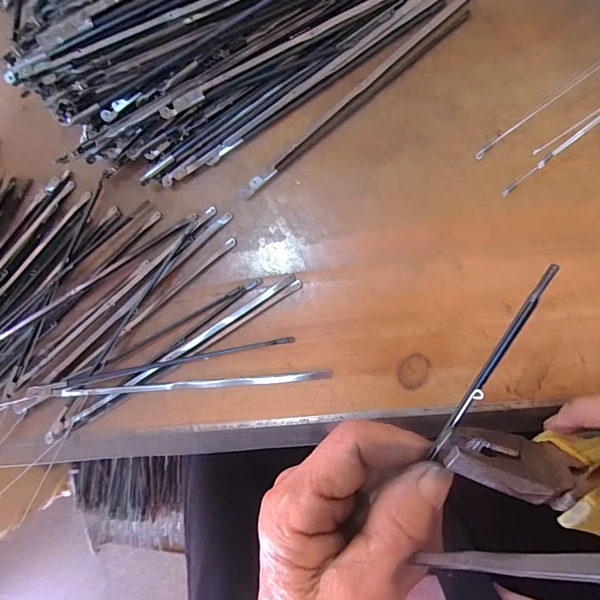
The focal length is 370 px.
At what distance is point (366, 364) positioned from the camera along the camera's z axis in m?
0.222

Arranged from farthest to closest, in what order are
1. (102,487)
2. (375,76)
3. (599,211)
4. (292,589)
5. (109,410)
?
(102,487)
(109,410)
(375,76)
(599,211)
(292,589)

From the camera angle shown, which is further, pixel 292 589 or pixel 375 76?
pixel 375 76

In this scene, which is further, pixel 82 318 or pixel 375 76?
pixel 82 318

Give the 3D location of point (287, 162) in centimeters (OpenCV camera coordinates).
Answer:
(-0.7, -8.7, 23.0)

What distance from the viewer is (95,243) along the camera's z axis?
0.836 ft

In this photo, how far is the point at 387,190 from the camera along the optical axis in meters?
0.219

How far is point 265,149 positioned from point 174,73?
0.217 feet

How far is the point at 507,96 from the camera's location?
208 mm

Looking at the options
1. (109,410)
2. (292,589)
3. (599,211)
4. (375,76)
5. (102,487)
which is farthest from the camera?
(102,487)

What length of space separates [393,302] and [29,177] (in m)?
0.269

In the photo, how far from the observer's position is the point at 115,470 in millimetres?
756

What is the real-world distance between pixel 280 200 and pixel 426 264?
0.320 feet

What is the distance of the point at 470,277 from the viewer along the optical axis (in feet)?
0.690

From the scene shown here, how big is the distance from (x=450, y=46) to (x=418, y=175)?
79 millimetres

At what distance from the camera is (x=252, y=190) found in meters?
0.232

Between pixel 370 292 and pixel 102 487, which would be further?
pixel 102 487

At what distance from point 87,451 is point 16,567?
1121mm

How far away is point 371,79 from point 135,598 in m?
1.150

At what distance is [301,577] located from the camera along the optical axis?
0.143m

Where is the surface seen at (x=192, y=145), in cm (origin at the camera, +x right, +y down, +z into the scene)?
(-6.7, -9.8, 23.3)

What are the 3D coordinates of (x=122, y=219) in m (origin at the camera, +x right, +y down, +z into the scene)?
(-0.119, -0.055, 0.253)

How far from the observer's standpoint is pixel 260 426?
233 mm
